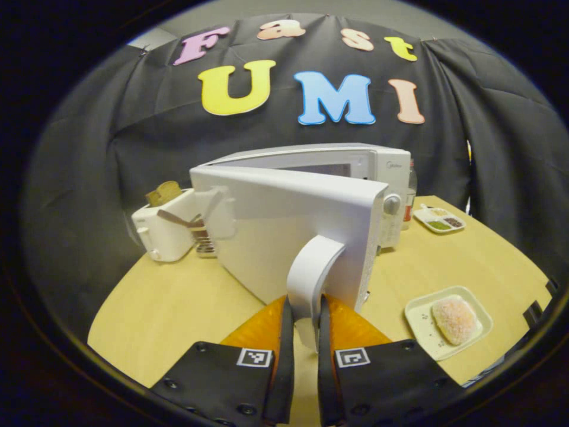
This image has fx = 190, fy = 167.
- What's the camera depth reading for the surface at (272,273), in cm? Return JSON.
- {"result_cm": 20.8}
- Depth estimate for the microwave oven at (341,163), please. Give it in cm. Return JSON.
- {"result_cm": 32.9}
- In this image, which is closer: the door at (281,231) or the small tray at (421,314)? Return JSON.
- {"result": "door"}
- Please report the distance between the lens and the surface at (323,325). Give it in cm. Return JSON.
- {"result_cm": 9.2}
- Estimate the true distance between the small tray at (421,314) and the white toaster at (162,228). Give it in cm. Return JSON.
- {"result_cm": 63.7}
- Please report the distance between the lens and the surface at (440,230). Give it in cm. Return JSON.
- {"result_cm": 42.5}
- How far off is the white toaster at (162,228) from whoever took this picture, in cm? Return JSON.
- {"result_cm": 44.1}
